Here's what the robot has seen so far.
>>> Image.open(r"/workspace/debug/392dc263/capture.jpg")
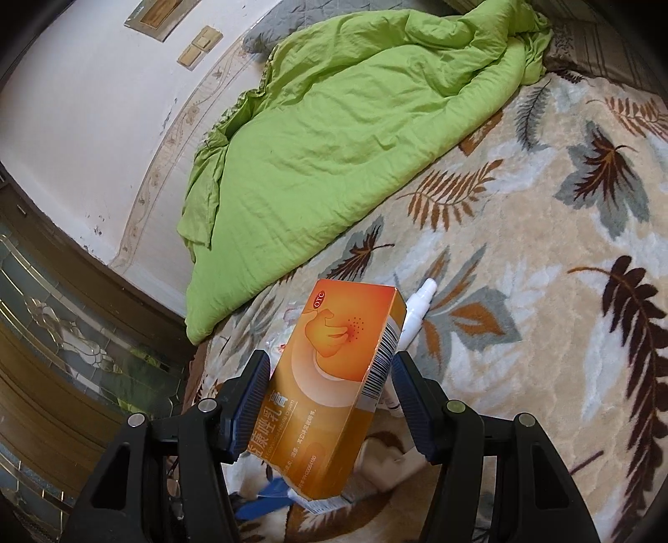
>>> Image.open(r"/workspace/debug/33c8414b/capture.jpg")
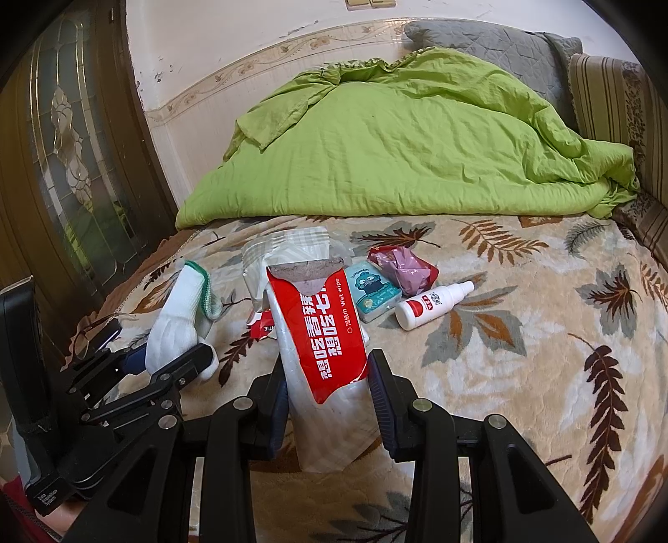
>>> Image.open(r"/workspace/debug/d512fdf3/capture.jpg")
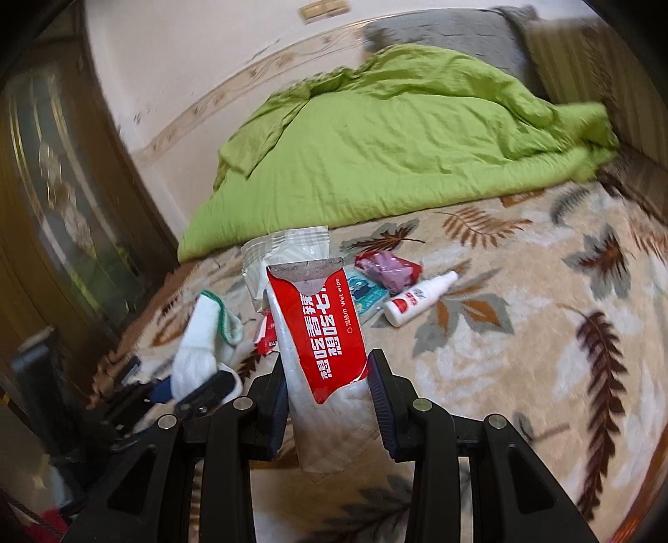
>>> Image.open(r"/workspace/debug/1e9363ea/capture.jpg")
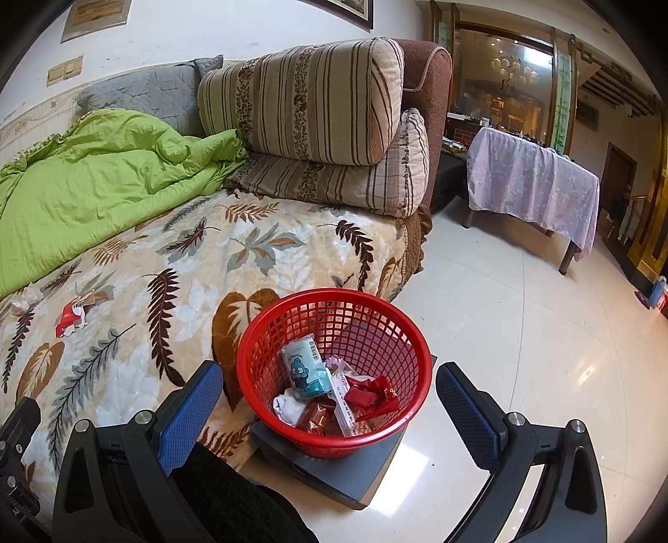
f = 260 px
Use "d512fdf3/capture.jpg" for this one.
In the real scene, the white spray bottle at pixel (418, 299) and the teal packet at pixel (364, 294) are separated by 6.8 centimetres, point to point.
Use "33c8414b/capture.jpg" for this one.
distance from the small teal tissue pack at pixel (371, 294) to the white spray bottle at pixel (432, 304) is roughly 6.9 centimetres
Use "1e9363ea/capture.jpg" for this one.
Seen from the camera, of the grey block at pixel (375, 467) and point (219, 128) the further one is point (219, 128).
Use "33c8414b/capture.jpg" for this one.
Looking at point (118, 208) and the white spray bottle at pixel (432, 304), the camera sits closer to the white spray bottle at pixel (432, 304).
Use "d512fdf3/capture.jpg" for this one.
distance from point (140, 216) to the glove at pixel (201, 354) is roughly 110.6 centimetres
